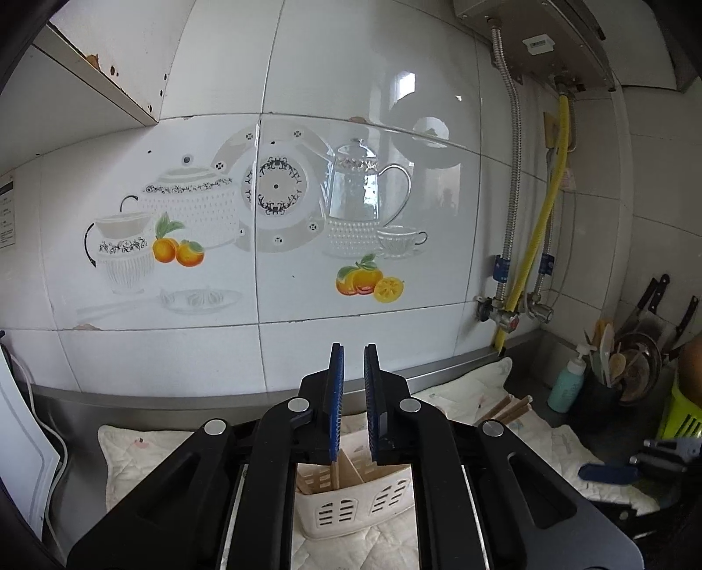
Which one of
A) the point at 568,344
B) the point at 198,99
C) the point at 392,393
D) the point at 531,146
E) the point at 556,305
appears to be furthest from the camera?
the point at 556,305

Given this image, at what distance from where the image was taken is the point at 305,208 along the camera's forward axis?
30.0 centimetres

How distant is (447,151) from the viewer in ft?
1.132

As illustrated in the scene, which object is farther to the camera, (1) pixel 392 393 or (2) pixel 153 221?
(2) pixel 153 221

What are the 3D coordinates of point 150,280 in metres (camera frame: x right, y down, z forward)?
(-0.239, -0.004, 0.251)

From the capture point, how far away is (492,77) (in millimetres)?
335

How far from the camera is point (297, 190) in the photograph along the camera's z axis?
29.0 cm

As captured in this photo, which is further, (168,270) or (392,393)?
(168,270)

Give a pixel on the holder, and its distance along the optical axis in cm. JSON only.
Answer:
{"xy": [356, 496], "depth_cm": 19.8}

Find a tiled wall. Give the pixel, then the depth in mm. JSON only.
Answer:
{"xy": [351, 342], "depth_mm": 376}

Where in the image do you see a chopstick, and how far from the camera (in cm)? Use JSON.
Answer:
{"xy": [334, 474], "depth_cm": 24.1}

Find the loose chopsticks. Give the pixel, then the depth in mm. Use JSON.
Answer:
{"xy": [509, 408], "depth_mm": 201}

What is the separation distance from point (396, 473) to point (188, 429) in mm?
289

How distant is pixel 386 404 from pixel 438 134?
371 millimetres

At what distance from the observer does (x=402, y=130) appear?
31.2 centimetres

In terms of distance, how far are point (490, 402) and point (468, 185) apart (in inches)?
16.90

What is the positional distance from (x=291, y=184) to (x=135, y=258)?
208 mm

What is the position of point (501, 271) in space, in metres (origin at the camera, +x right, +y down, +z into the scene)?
(0.249, -0.021, 0.408)

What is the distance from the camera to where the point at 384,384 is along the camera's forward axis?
9.8cm

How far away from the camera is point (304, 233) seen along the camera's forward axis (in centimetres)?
30.9

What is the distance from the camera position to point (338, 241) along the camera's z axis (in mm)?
327

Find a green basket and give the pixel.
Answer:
(685,412)
